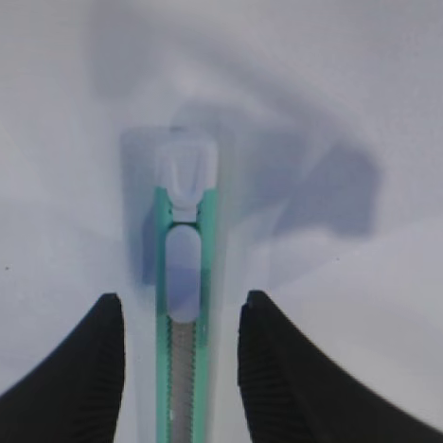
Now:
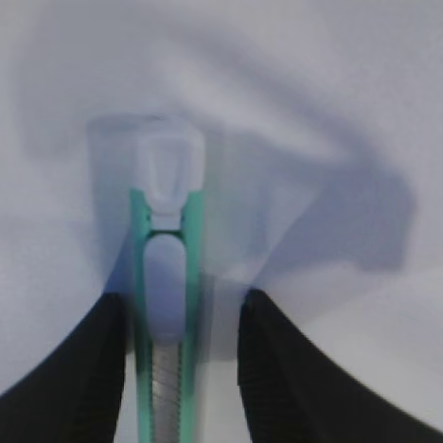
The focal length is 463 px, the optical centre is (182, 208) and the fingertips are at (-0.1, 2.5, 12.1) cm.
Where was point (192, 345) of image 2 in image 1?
[205, 320]
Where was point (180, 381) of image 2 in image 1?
[194, 359]
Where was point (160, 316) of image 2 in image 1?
[178, 296]
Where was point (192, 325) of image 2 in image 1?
[206, 306]
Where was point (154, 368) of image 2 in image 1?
[172, 345]
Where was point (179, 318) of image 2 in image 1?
[194, 298]
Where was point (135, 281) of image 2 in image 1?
[157, 265]
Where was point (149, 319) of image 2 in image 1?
[168, 299]
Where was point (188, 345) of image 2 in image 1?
[202, 322]
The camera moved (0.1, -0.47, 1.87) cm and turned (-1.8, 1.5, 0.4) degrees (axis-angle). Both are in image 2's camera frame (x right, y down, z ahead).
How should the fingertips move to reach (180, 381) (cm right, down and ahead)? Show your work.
Match in image 1: (194, 359)
Lens distortion: small
Without the rotation = (194, 359) rotated by (1.8, -1.5, -0.4) degrees = (183, 343)
Disparity in y = 343 − 381 = -38 px
Pixels from centre = 343 − 208 = 135 px
Depth = (focal length × move down − pixels from centre × move ahead) / disparity = (463 × (-0.47) − 135 × 1.87) / (-38) = (-217.61 − 252.45) / (-38) = -470.06 / (-38) = 12.4 cm
Right of the camera = (x − centre x) × depth / focal length = (180 − 182) × 12.4 / 463 = -0.1 cm
Down from the camera = (y − centre y) × depth / focal length = (381 − 208) × 12.4 / 463 = 4.6 cm
From the fingertips = (right, down, depth) − fingertips = (-0.1, 4.6, 12.4) − (-0.1, 2.5, 12.1) = (0.0, 2.1, 0.3) cm
Between the fingers? no
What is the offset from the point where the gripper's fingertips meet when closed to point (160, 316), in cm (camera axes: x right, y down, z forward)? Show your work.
Match in image 1: (178, 296)
Lens distortion: small
Without the rotation = (178, 296) rotated by (1.8, -1.5, -0.4) degrees = (166, 281)
Disparity in y = 281 − 316 = -35 px
Pixels from centre = 281 − 208 = 73 px
Depth = (focal length × move down − pixels from centre × move ahead) / disparity = (463 × (-0.47) − 73 × 1.87) / (-35) = (-217.61 − 136.51) / (-35) = -354.12 / (-35) = 10.1 cm
Right of the camera = (x − centre x) × depth / focal length = (160 − 182) × 10.1 / 463 = -0.5 cm
Down from the camera = (y − centre y) × depth / focal length = (316 − 208) × 10.1 / 463 = 2.4 cm
From the fingertips = (right, down, depth) − fingertips = (-0.5, 2.4, 10.1) − (-0.1, 2.5, 12.1) = (-0.4, -0.1, -2.0) cm
Between the fingers? maybe
